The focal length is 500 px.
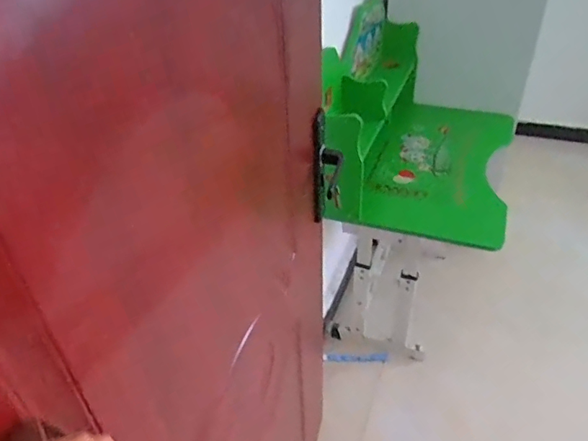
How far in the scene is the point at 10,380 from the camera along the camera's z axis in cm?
29.0

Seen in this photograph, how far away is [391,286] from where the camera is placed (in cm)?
168.0

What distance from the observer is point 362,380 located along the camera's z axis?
181.9cm

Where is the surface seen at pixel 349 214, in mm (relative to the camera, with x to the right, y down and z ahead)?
(153, -17, 1379)

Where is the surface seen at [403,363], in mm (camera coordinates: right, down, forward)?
(401, 525, 1818)

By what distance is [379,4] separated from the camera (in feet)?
5.53

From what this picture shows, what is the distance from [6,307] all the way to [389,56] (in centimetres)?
177.4

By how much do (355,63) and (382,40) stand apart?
0.35m

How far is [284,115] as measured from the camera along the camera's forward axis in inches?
28.46

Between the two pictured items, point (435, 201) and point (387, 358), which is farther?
point (387, 358)

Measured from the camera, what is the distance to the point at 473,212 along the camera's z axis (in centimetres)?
149.4

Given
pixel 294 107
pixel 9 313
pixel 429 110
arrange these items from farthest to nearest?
pixel 429 110, pixel 294 107, pixel 9 313

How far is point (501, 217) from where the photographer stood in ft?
4.87

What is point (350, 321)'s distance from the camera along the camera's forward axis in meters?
1.81

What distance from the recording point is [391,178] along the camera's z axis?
1.59m

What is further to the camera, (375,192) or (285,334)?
(375,192)

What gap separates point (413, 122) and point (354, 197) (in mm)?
534

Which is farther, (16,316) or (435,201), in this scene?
(435,201)

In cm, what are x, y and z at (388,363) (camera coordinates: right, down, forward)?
(34.7, 52.4, 181.5)

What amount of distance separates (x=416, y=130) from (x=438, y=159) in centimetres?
13.1

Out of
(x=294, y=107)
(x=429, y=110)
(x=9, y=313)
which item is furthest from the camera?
(x=429, y=110)

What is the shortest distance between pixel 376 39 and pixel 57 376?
172.3cm
